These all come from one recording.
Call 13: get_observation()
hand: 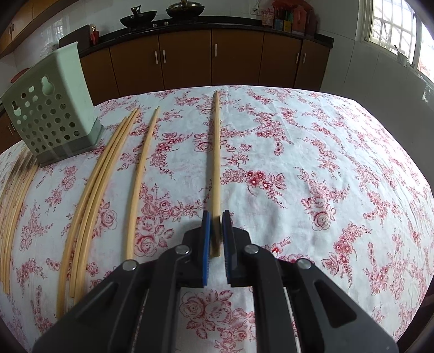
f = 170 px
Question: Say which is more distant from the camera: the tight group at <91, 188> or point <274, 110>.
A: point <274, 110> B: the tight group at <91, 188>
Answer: A

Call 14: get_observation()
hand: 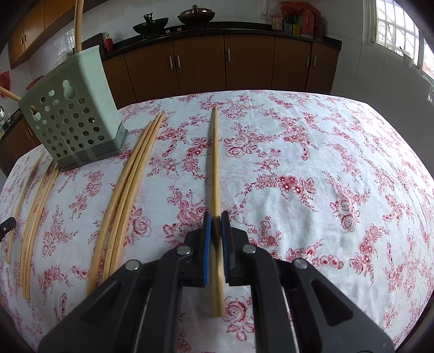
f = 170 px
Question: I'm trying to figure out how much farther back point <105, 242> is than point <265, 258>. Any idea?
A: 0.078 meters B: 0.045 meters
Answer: B

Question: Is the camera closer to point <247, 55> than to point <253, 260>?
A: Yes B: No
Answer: B

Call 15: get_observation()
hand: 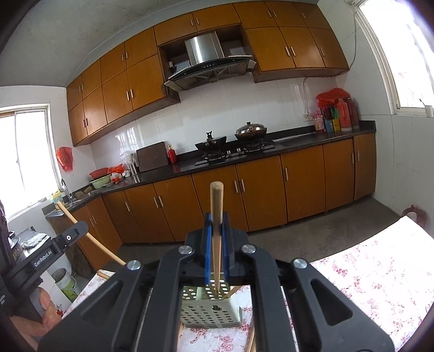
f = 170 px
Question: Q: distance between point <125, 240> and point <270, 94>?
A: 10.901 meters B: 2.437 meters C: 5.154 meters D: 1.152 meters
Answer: B

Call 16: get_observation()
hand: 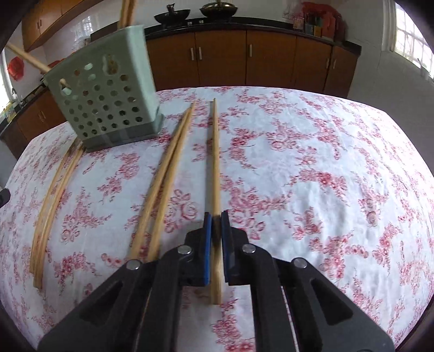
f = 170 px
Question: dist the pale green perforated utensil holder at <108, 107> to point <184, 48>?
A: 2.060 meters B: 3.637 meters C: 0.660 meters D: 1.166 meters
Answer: D

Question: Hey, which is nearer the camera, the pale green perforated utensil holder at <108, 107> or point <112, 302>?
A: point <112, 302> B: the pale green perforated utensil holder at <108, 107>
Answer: A

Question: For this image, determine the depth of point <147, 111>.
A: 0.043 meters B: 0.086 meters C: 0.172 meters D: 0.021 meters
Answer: C

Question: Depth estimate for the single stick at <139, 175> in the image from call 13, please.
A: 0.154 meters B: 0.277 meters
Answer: A

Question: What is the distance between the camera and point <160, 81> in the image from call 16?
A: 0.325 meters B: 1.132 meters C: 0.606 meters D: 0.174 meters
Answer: B

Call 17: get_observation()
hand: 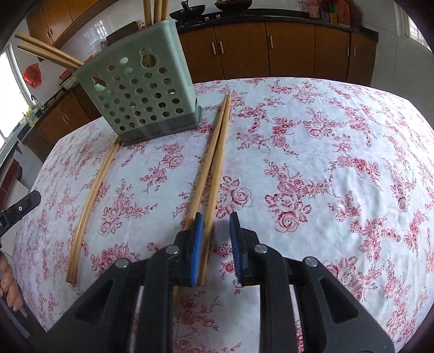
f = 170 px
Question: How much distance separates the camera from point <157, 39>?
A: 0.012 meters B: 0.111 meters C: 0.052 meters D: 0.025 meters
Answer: B

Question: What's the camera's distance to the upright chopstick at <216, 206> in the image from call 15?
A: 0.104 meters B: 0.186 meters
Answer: A

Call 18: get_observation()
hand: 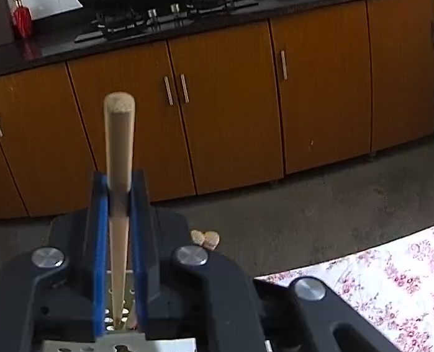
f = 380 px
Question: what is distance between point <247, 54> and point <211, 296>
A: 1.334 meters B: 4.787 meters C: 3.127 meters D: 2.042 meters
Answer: A

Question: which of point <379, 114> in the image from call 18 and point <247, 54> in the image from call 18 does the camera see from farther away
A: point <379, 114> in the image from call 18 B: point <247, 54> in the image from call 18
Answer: A

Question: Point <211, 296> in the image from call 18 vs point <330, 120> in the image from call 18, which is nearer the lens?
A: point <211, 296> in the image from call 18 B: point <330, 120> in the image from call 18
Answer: A

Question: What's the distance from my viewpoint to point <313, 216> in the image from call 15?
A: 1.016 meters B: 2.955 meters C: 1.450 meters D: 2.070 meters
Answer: C

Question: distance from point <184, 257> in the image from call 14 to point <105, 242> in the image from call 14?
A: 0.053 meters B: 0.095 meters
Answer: B

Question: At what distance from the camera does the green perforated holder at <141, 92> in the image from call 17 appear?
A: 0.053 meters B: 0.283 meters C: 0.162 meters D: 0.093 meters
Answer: C

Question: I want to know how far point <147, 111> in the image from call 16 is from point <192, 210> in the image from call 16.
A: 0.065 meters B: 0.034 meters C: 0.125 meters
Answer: C

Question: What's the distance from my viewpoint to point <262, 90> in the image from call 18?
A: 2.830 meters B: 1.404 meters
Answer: B

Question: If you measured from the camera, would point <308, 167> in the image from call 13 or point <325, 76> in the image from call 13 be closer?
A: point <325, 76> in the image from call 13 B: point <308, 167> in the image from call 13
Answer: B

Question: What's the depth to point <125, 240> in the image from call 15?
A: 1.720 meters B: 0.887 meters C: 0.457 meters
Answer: A

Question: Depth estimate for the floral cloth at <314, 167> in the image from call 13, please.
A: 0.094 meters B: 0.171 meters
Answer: B

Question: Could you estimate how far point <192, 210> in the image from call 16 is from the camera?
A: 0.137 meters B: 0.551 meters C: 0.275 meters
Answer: A

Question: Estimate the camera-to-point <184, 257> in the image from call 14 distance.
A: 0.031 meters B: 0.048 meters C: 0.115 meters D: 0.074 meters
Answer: D

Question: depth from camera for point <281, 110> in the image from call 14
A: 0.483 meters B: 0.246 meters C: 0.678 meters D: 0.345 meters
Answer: B

